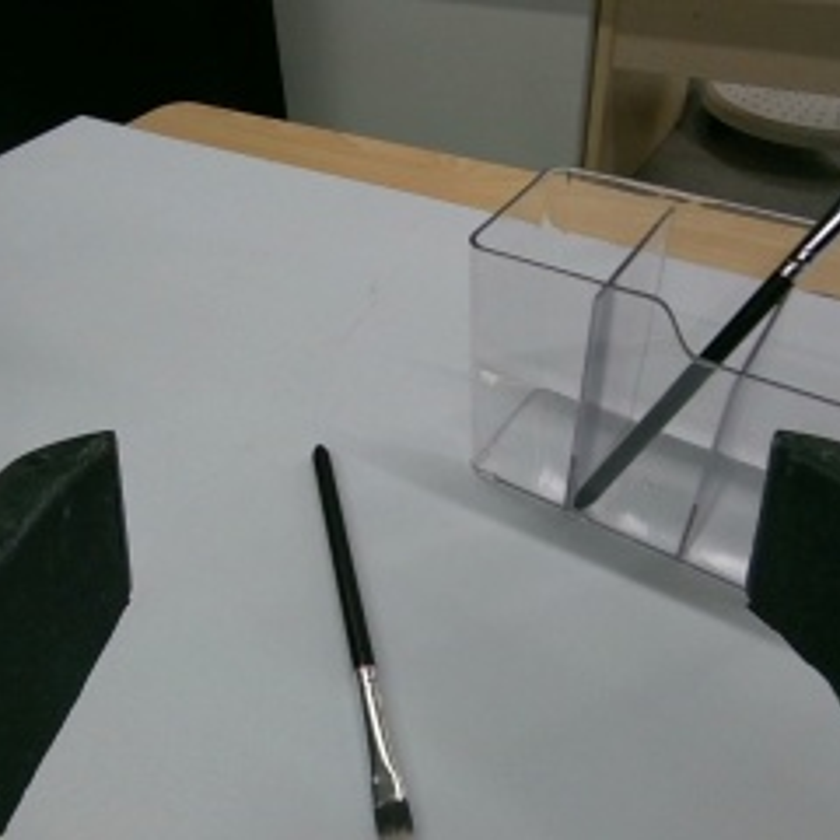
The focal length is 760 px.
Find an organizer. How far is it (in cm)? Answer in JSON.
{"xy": [568, 299], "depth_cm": 21.8}
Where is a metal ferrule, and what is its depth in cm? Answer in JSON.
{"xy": [390, 792], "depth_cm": 21.0}
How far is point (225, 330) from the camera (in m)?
0.382
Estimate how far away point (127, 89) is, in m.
1.534
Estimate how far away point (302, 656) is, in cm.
24.6
